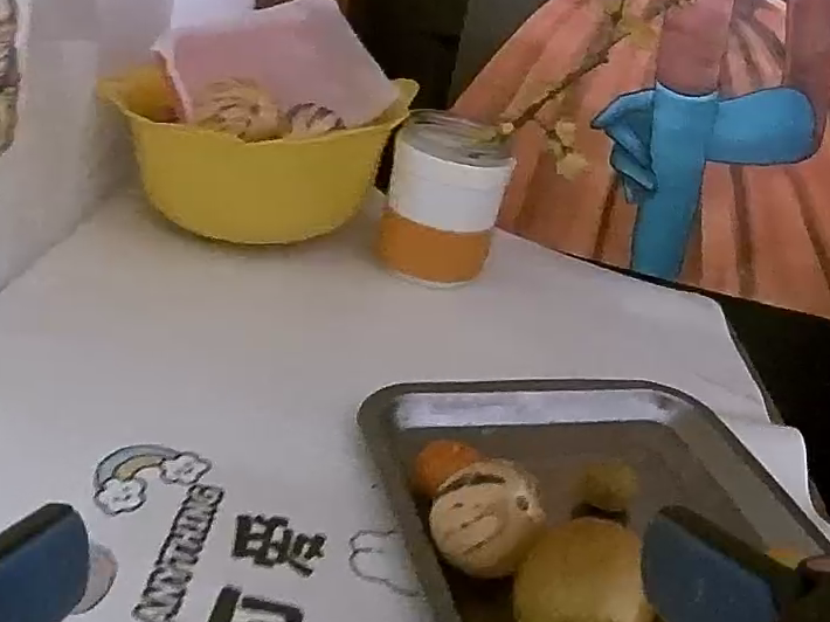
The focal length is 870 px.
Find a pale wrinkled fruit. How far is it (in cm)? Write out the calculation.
Pixel: (484, 517)
Edge pixels: (454, 565), (519, 465)
Size in the image = √((519 - 454)² + (565 - 465)²) = 119 px
Actual size ≈ 4.8 cm
Distance from the camera = focal length · actual size / size in the image = 870 · 4.8 / 119 = 35.1 cm
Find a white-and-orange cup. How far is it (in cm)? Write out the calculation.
Pixel: (451, 170)
Edge pixels: (416, 281), (464, 120)
Size in the image = √((464 - 416)² + (281 - 120)²) = 168 px
Actual size ≈ 11.6 cm
Distance from the camera = focal length · actual size / size in the image = 870 · 11.6 / 168 = 60.1 cm
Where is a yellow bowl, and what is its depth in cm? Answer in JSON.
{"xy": [218, 185], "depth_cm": 53.9}
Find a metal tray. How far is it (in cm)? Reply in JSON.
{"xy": [555, 428], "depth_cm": 45.5}
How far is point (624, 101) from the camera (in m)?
0.879
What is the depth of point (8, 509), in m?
0.323
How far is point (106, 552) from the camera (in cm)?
31.6
